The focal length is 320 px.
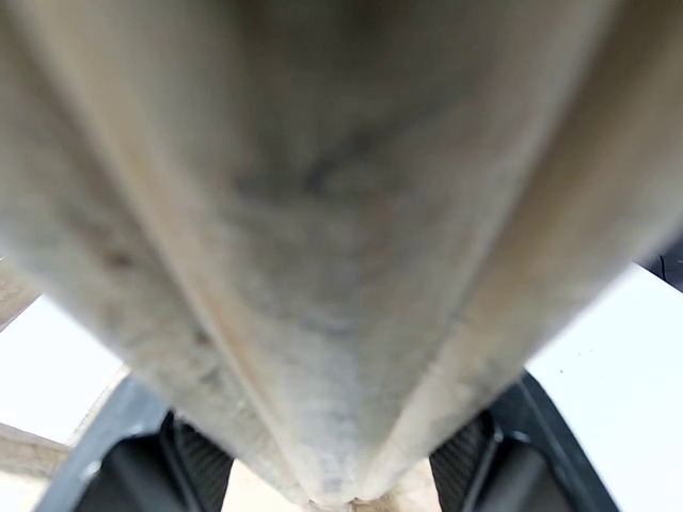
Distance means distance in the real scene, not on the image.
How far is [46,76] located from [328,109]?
2.9 cm

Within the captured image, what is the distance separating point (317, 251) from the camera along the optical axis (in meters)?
0.041

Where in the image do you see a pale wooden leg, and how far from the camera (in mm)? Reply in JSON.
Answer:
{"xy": [321, 236], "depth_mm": 40}

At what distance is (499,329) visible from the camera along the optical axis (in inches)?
1.83

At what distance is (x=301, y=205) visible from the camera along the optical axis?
38 millimetres

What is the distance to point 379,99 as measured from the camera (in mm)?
33

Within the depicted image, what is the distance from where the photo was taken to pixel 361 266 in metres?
0.041

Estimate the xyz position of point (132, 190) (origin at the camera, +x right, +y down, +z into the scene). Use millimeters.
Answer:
(-24, -10, 38)

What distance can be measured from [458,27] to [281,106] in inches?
0.72

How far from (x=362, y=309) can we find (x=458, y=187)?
0.020 m

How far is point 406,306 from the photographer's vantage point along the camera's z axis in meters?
0.045

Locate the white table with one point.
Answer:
[607,383]

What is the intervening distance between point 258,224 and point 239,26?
0.063 ft

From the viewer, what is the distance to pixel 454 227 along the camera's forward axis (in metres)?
0.039

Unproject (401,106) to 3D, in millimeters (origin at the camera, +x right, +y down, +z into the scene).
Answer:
(6, -17, 33)

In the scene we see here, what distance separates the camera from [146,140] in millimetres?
35

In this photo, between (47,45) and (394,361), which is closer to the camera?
(47,45)
